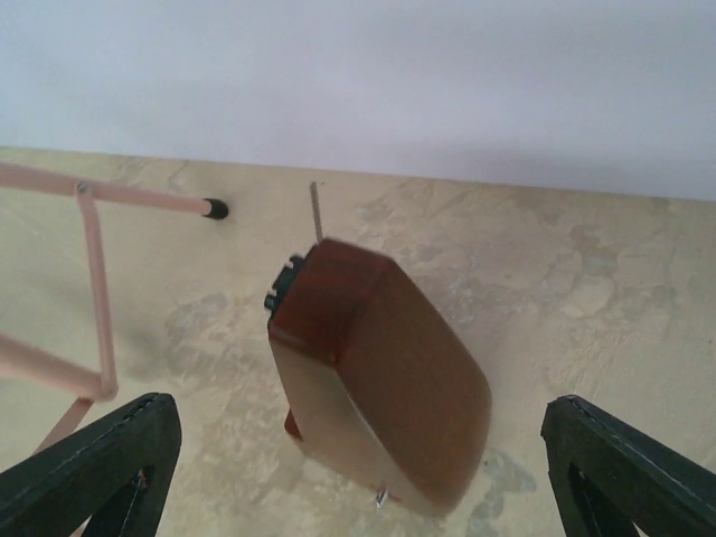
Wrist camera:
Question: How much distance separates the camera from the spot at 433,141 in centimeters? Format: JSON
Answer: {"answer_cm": 35.8}

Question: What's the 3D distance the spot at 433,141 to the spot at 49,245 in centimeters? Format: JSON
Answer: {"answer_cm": 39.5}

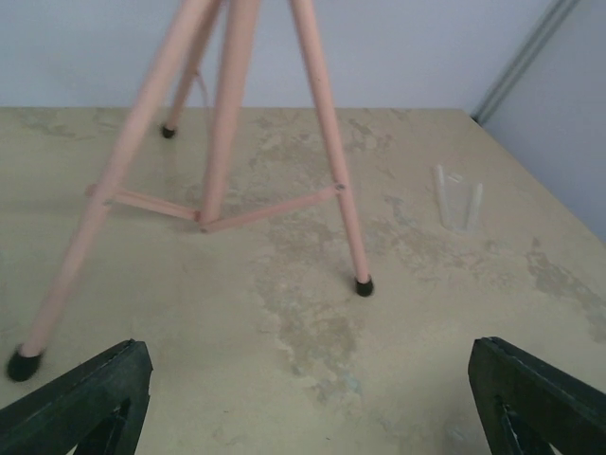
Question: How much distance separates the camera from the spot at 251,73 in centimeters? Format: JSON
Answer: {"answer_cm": 54.0}

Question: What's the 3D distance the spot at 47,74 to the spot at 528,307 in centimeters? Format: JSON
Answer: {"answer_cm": 65.6}

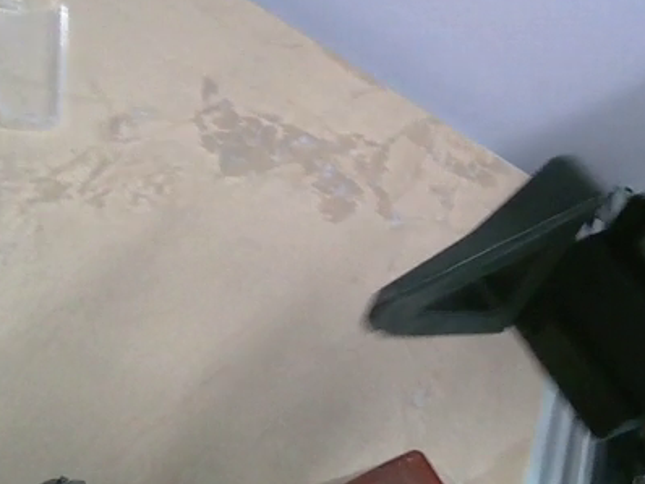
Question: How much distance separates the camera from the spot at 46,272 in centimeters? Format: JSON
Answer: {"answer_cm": 36.7}

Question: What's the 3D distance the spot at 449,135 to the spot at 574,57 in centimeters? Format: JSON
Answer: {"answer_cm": 14.4}

